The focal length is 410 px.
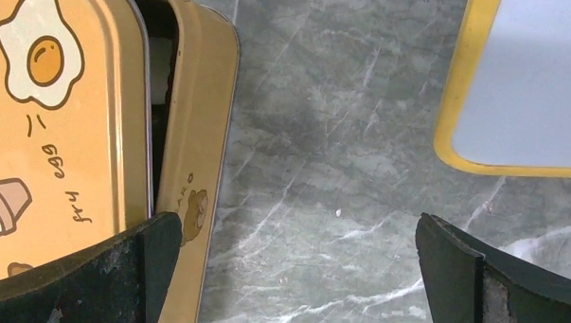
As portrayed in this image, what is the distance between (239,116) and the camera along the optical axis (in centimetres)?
19.6

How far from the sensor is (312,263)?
20.0cm

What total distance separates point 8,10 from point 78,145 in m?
0.042

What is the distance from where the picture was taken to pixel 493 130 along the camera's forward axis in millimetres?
130

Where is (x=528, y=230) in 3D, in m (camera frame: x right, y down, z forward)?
(0.110, 0.031, 0.177)

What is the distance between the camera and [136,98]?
5.03 inches

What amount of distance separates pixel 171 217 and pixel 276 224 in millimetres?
65

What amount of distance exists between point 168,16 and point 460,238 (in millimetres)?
112

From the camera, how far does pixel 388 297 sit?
0.640 feet

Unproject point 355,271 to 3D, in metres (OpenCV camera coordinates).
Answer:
(0.034, 0.053, 0.196)

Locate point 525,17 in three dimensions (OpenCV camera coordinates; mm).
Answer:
(54, -33, 90)

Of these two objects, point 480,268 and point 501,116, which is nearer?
point 480,268

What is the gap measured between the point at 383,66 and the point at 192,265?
0.412 feet

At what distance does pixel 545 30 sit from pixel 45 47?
5.28 inches

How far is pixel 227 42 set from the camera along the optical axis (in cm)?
17.6

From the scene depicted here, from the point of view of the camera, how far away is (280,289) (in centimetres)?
20.6

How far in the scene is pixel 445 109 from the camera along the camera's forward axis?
12.4 cm

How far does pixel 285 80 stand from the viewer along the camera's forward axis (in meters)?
0.189

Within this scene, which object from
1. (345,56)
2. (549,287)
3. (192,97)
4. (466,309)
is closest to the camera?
(549,287)

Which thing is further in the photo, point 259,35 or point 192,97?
point 259,35

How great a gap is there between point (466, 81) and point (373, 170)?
0.263 feet

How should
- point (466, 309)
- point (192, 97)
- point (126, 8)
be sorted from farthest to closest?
point (192, 97)
point (126, 8)
point (466, 309)

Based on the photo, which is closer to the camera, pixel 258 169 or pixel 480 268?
pixel 480 268
